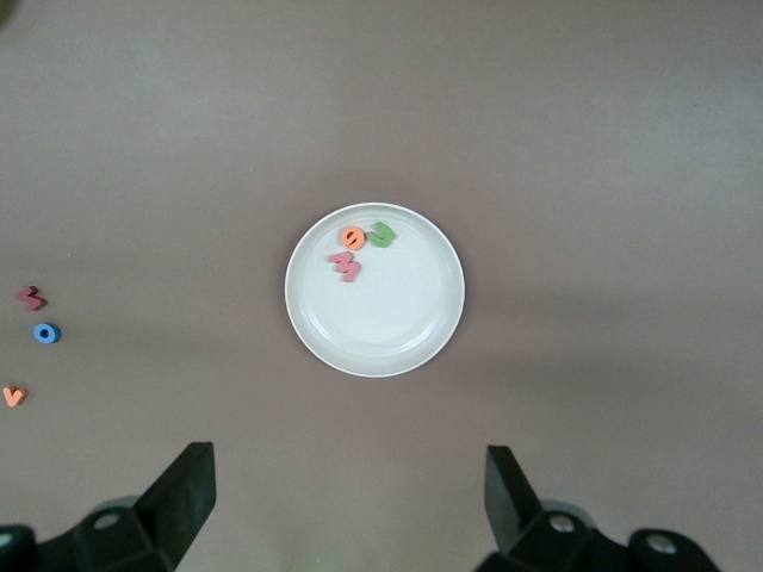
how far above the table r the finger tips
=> 375 millimeters
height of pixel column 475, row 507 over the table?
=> 0 millimeters
